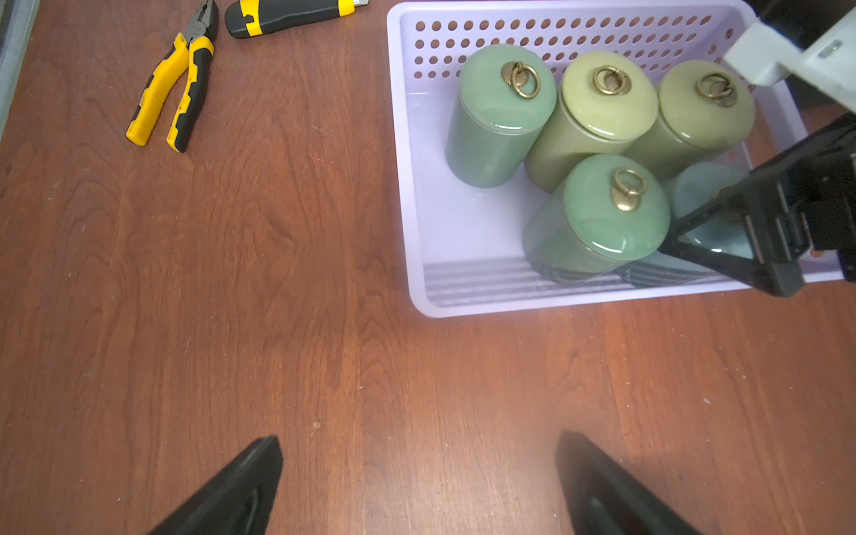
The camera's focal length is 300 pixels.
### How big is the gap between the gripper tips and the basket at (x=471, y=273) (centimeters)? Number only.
20.6

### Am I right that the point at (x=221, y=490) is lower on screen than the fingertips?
yes

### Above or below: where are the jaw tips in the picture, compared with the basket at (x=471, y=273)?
below

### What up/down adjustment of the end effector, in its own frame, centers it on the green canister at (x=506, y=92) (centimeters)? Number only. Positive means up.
10.1

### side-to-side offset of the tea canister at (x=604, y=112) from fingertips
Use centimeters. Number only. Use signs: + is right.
14.2

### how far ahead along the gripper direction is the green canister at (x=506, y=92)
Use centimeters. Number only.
20.3

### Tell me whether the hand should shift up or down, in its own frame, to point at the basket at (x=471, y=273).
down

